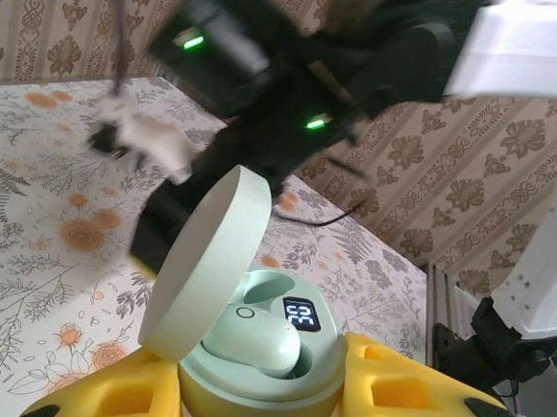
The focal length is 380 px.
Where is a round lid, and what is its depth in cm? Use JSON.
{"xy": [207, 261], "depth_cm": 6.4}
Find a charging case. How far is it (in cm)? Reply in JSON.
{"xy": [254, 411], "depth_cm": 6.7}
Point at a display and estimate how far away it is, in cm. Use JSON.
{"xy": [300, 309], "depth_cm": 9.4}
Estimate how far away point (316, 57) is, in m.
0.203
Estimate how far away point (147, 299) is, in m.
0.373
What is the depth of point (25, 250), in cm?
34.6
